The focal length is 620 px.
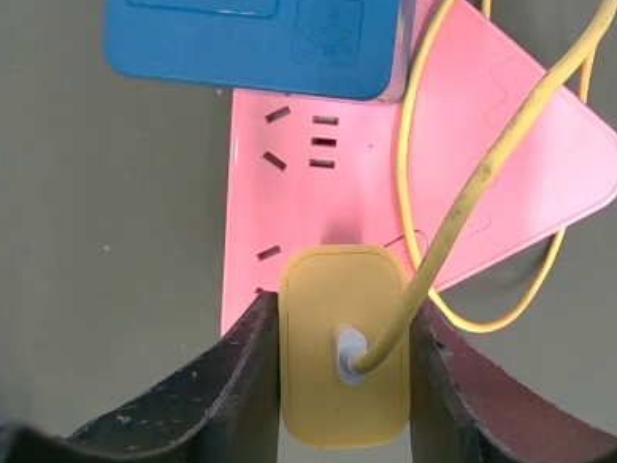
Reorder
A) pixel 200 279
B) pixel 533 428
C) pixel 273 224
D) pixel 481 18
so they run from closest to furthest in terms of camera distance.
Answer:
pixel 533 428 < pixel 481 18 < pixel 273 224 < pixel 200 279

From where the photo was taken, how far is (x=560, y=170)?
17.1cm

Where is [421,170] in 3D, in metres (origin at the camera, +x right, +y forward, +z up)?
(0.033, 0.178, 0.018)

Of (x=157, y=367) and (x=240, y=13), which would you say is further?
(x=157, y=367)

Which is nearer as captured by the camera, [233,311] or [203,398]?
[203,398]

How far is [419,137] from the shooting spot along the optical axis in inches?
6.93

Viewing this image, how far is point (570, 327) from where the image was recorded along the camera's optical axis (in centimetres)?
23.0

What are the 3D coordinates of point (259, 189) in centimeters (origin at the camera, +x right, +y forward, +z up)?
(-1.4, 18.7, 1.3)

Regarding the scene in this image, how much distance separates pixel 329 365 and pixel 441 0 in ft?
0.337

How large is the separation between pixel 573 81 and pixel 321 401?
149 mm

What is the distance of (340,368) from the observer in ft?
0.430

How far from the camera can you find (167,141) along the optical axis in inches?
8.49

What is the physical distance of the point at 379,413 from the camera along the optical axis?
132 millimetres

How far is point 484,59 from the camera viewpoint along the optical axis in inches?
6.63

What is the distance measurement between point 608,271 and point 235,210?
14.1 centimetres

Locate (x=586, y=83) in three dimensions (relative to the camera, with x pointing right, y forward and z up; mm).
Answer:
(98, 210, 52)

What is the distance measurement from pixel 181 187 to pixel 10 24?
0.075 metres

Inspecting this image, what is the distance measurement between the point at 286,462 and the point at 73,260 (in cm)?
10.8

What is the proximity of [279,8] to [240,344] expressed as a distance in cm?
6.4

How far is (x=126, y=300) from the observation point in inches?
8.94

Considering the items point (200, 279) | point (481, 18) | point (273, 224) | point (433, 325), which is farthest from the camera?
point (200, 279)

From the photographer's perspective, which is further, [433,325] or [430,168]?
[430,168]

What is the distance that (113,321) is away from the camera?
0.229 metres
